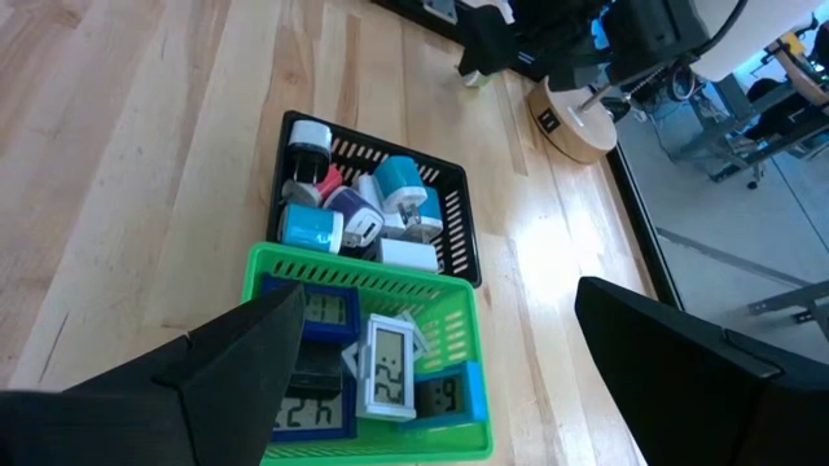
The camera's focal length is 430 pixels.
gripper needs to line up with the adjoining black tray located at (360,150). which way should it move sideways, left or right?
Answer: left
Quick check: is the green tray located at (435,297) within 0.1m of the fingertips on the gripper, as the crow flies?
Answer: no
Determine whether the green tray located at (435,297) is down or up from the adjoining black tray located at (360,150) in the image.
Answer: down
